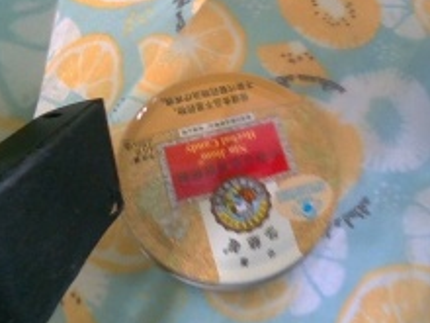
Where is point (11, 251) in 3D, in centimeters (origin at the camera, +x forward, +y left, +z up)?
(6.7, 2.9, -1.3)

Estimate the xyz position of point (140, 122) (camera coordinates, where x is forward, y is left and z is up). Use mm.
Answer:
(139, 23, 12)

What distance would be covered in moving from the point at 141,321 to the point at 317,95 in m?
0.106

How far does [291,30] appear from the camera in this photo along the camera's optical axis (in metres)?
0.182

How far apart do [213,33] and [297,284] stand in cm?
10.6

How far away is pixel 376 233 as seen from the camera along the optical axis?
148 mm

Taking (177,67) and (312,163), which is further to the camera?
(177,67)

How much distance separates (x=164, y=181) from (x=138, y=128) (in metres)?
0.019

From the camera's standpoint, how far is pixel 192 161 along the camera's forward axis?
13.4 centimetres

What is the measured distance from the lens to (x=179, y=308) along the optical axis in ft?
0.458

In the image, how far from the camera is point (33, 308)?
72 mm

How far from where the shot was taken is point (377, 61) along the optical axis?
176 mm

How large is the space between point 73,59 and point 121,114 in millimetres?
33

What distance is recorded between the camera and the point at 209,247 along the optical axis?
0.125 m

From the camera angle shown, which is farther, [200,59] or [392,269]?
[200,59]

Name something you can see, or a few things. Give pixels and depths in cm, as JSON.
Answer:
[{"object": "red label", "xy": [226, 157], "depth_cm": 13.5}]

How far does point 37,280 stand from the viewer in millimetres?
72

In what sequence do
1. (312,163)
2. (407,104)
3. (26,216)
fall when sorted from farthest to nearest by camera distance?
(407,104)
(312,163)
(26,216)
